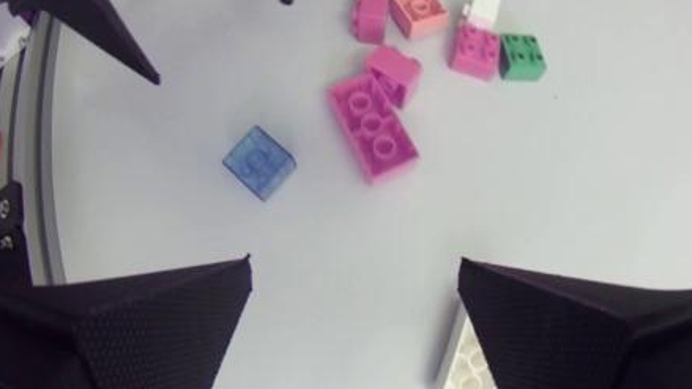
What distance is pixel (x=331, y=315) from the camera at? Answer in a sentence.
Answer:
From the lens, pixel (x=331, y=315) is about 205 mm away.
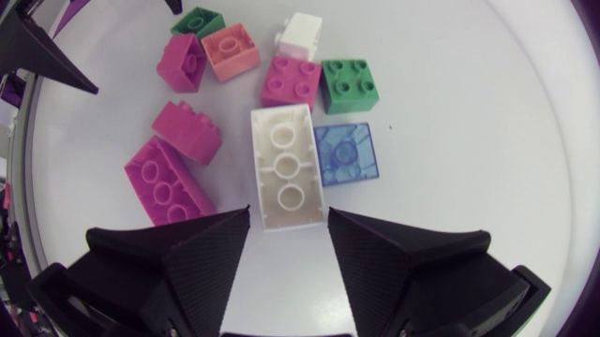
What distance is pixel (x=217, y=297) from the camera at? Answer in a sentence.
Answer:
From the lens, pixel (x=217, y=297) is about 81 mm away.
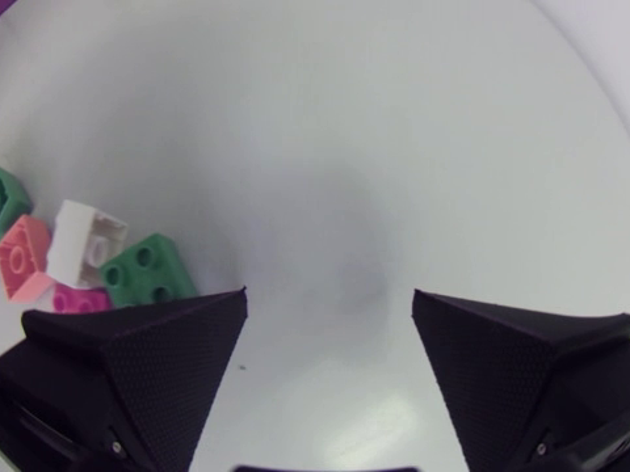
What distance is pixel (x=167, y=135) from the camera at? Answer in a sentence.
Answer:
From the lens, pixel (x=167, y=135) is about 129 mm away.
